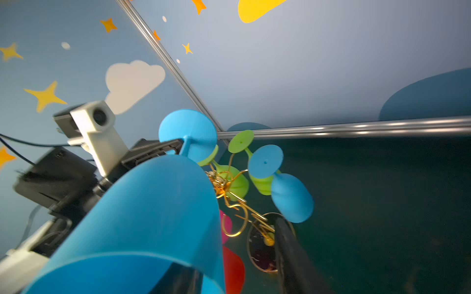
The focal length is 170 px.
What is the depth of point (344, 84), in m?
0.513
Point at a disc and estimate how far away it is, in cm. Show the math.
Position in the image: (265, 161)
Opposite edges: (255, 177), (276, 145)
Span in the image = sqrt((276 - 255)^2 + (177 - 145)^2) = 38 px
True span: about 7.3 cm
Depth = focal length * true span / span in the image = 170 * 7.3 / 38 = 32.7 cm
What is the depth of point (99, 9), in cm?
67.0
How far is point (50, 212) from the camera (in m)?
0.237
